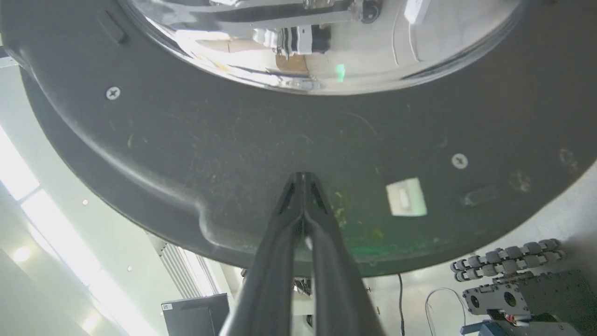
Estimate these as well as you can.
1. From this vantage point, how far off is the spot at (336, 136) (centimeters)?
15.0 cm
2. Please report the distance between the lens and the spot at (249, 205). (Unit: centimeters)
12.9 cm
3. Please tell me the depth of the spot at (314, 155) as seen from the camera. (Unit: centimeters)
14.4 cm
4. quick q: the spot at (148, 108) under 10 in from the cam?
yes
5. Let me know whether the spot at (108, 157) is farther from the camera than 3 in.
yes
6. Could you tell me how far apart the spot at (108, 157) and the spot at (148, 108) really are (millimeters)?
39 mm
